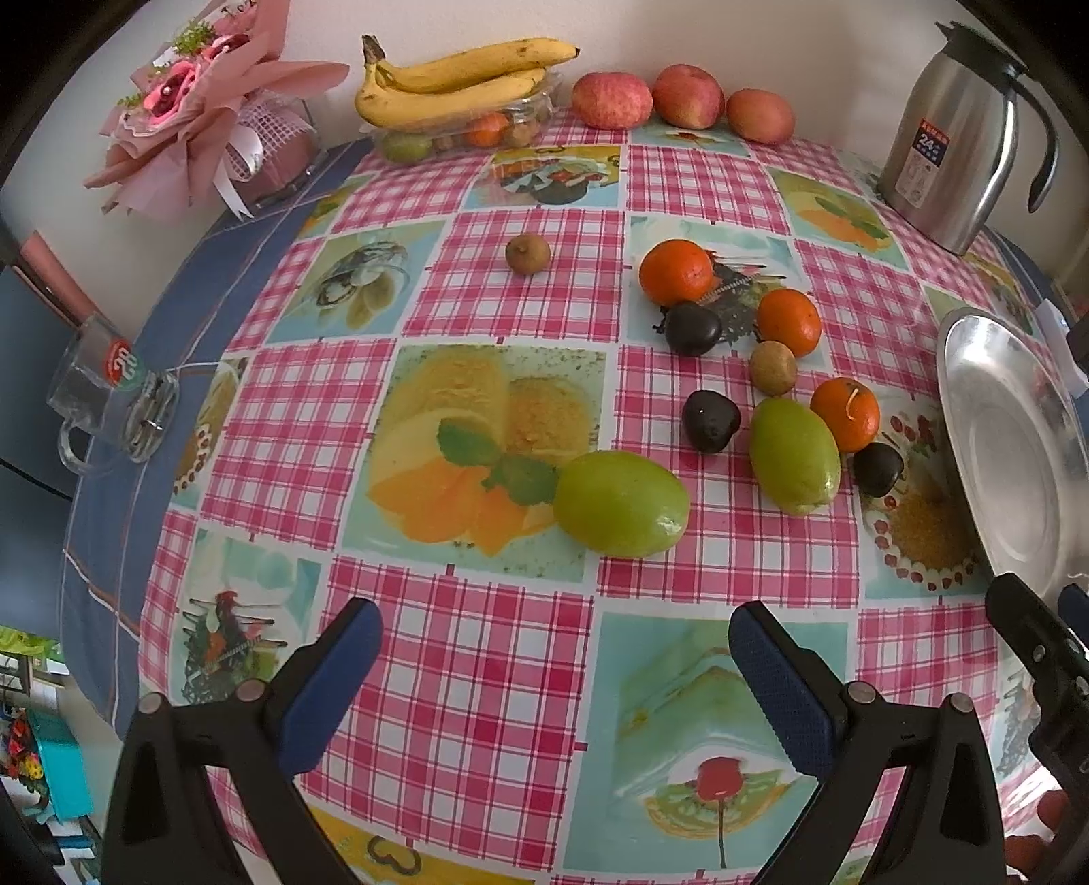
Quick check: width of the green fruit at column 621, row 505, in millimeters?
approximately 48 mm

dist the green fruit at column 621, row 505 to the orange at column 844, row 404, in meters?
approximately 0.111 m

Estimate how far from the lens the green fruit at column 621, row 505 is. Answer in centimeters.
approximately 14.2 cm

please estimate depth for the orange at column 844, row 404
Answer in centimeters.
approximately 14.7 cm

